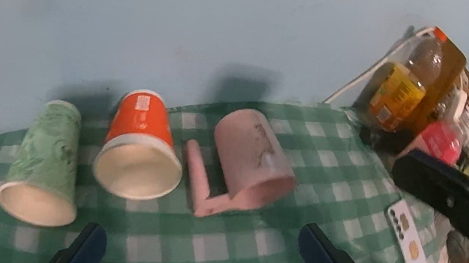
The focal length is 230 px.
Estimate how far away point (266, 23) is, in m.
0.239
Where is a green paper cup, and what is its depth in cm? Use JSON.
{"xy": [46, 163], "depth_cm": 17.7}
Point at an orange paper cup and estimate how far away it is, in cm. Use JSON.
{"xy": [139, 146], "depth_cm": 19.1}
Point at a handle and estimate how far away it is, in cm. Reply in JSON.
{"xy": [199, 176], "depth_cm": 25.7}
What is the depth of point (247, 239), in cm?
24.1
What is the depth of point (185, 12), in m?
0.213
